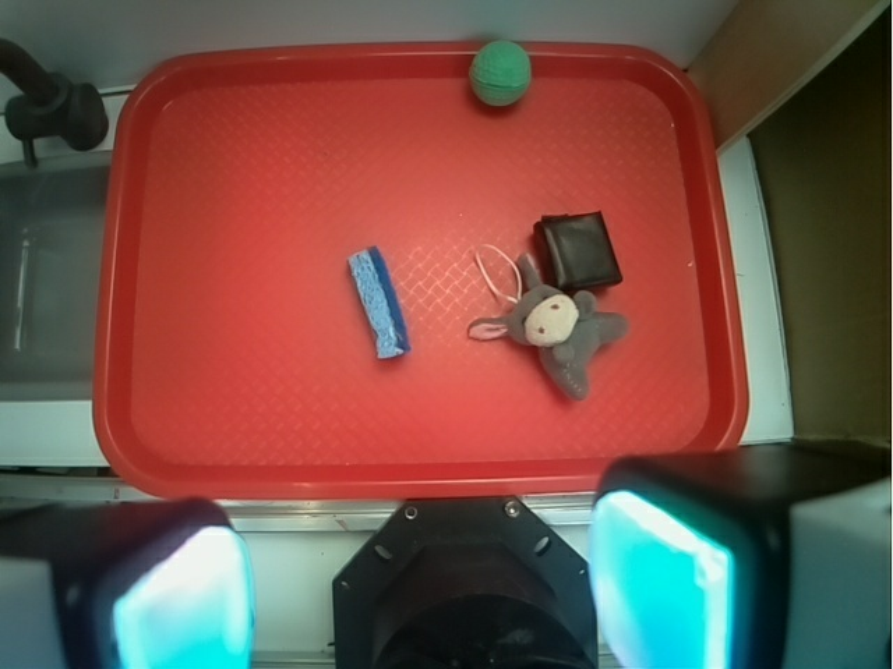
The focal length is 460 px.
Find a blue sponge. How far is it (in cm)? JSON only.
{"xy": [377, 303], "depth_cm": 27.2}
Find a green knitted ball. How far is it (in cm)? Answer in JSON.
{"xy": [500, 73], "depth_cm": 28.8}
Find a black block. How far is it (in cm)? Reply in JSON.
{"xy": [581, 251], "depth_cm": 27.4}
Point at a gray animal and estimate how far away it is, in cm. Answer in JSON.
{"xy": [560, 322], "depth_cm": 25.8}
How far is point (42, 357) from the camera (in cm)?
29.4
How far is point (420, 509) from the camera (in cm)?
27.3
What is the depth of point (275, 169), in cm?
30.4
